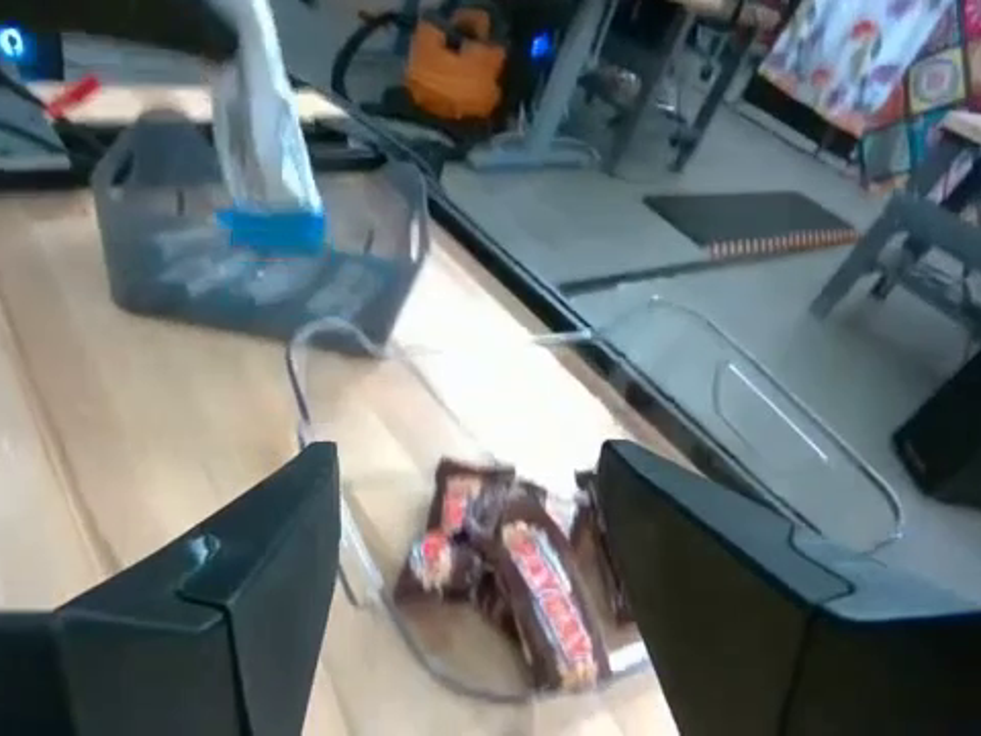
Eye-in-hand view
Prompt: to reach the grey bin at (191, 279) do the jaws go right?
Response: No.

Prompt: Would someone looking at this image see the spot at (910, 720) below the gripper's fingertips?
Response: Yes.

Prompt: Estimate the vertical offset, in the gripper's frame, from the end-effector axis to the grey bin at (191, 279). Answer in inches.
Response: down 1.5

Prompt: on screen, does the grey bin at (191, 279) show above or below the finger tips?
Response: Above.

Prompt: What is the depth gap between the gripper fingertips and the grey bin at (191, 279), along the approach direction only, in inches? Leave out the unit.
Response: 11.8

